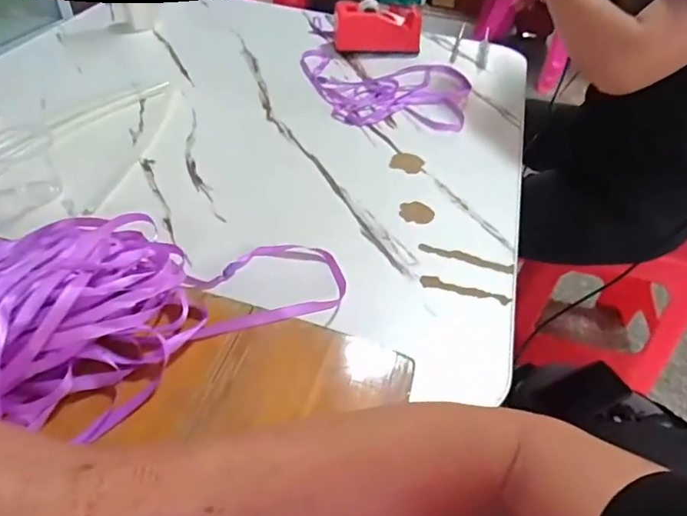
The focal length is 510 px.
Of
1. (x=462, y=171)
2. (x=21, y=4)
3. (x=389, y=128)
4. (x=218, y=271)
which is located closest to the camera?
(x=218, y=271)

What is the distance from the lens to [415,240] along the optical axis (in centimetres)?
56.0

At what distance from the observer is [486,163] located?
66.8 cm

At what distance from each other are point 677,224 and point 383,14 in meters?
0.590

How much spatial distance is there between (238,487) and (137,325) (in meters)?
0.196

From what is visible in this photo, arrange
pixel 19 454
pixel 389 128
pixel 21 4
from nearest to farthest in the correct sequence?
pixel 19 454 → pixel 389 128 → pixel 21 4

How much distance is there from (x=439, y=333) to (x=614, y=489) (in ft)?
0.845

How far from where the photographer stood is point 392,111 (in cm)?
75.8

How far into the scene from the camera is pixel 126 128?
669mm

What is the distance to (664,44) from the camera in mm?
577

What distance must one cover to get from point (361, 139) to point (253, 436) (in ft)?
1.718

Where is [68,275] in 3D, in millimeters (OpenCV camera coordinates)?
(-207, 13, 383)

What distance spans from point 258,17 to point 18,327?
80.5 centimetres

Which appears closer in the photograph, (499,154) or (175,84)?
(499,154)

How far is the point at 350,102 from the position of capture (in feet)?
2.489

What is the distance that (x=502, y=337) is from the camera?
0.473 m

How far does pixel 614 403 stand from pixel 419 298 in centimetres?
57.8

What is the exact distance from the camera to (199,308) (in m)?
0.412

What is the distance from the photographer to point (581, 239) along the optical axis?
0.896m

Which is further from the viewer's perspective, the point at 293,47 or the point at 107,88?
the point at 293,47

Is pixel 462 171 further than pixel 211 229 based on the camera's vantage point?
Yes

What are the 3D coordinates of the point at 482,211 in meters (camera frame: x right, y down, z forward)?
(0.167, -0.056, 0.606)

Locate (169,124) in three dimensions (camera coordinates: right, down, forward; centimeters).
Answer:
(-23.7, -18.2, 68.7)
